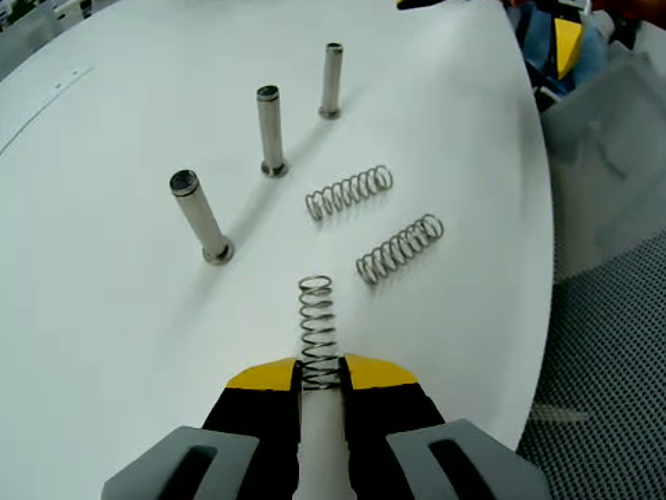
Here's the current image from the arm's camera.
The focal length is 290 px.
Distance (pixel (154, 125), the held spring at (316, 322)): 20.2 cm
